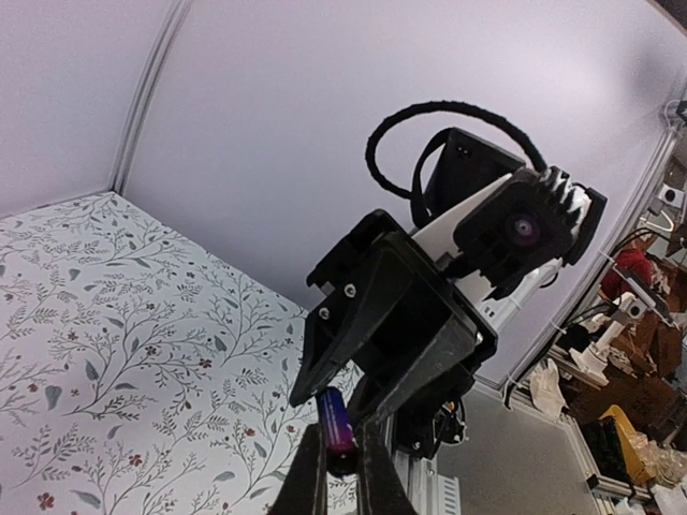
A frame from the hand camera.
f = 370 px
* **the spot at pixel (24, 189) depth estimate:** 484 mm
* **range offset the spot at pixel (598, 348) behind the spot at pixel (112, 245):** 521 mm
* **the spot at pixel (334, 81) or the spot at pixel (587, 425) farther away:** the spot at pixel (587, 425)
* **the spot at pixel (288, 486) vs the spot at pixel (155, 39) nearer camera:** the spot at pixel (288, 486)
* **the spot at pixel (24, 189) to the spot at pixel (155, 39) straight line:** 409 mm
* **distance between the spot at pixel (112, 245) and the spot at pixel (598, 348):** 1485 mm
